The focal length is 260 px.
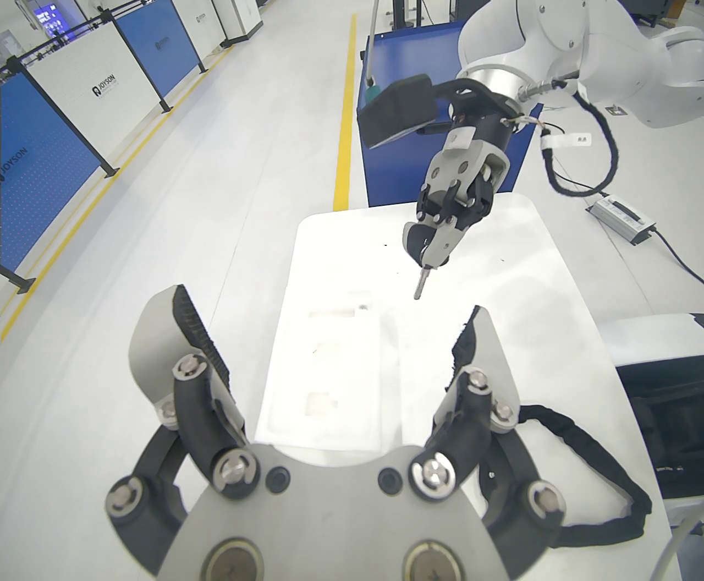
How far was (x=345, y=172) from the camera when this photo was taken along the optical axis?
1.836 metres

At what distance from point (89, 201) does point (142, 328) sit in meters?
3.523

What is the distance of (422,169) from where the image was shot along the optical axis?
0.684m

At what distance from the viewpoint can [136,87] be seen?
293.7cm

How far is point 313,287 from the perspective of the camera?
0.567 m

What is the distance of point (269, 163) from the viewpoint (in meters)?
2.104

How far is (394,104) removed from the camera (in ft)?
0.598

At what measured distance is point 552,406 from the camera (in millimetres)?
391

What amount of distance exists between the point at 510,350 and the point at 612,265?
119.3 centimetres

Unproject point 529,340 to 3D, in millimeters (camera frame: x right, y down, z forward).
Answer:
(341, 81, 452)

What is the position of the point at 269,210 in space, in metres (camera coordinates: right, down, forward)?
(-0.455, -0.565, 1.765)

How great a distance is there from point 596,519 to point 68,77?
13.863 ft

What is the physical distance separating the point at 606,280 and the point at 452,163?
1374 mm

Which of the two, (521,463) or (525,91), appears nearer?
(521,463)

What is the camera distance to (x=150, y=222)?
6.565ft

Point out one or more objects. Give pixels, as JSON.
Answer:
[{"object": "key", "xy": [419, 285]}]

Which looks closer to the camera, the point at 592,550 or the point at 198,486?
the point at 592,550

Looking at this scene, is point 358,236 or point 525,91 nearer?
point 525,91
